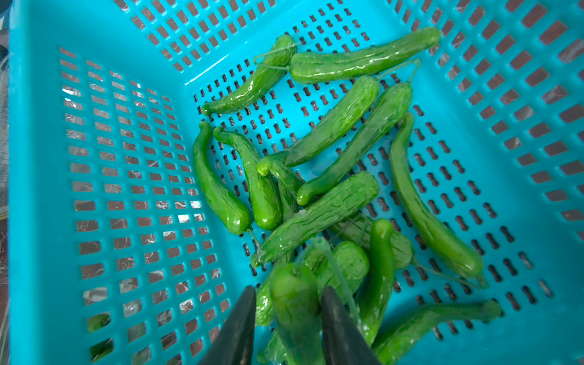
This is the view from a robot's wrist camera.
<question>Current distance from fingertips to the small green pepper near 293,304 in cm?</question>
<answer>1.4</answer>
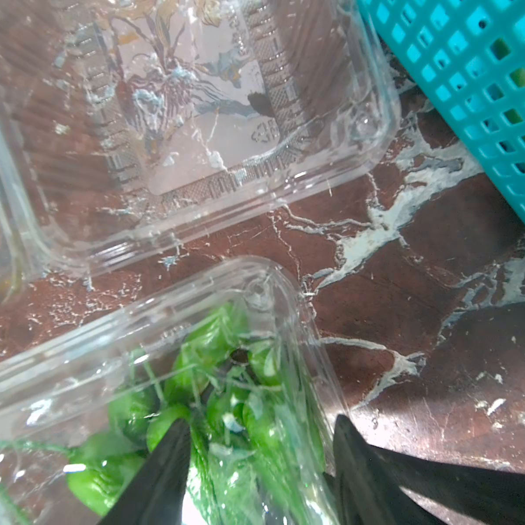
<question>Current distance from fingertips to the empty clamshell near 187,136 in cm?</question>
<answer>13.2</answer>
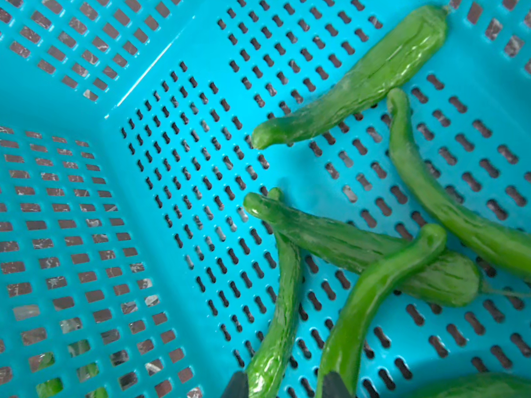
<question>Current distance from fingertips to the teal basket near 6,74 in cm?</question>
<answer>22.3</answer>
